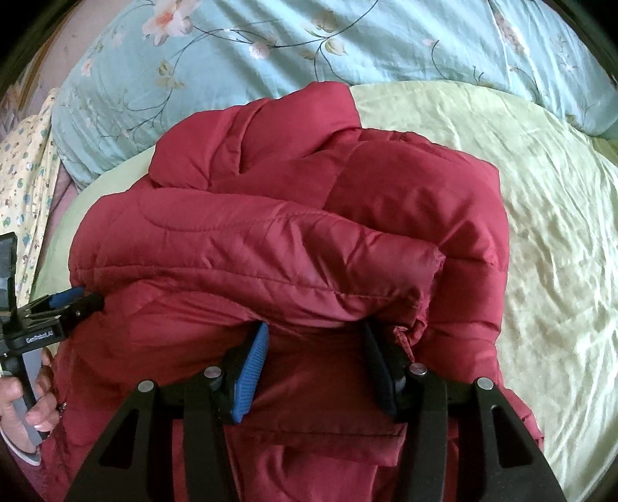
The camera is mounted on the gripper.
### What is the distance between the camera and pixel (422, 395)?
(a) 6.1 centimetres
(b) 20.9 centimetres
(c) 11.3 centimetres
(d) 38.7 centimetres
(a)

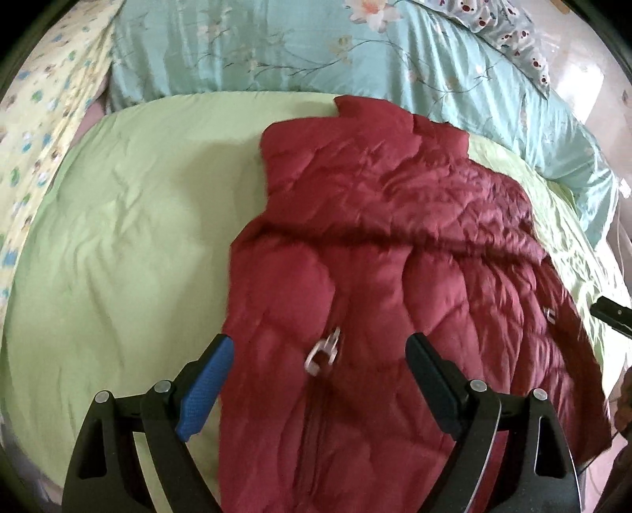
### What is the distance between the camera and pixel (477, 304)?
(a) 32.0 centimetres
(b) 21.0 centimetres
(b)

